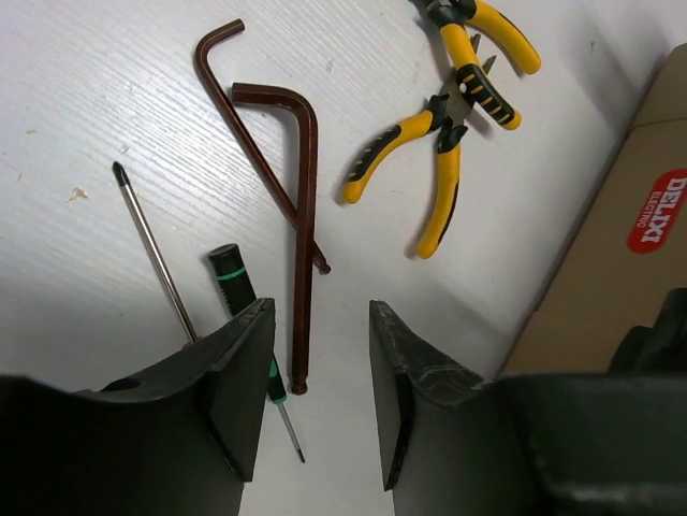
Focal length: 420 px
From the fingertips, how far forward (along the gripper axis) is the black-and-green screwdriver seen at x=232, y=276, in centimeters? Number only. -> 5.2
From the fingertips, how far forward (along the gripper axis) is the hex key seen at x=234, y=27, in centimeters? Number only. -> 15.0
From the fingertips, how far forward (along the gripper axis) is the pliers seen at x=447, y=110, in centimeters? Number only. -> 17.4
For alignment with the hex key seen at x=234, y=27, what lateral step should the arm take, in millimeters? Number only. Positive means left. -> 48
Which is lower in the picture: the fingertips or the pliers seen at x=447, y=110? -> the fingertips
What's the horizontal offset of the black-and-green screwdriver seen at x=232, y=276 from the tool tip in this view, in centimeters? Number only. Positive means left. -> 4.9
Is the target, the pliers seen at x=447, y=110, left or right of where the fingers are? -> right
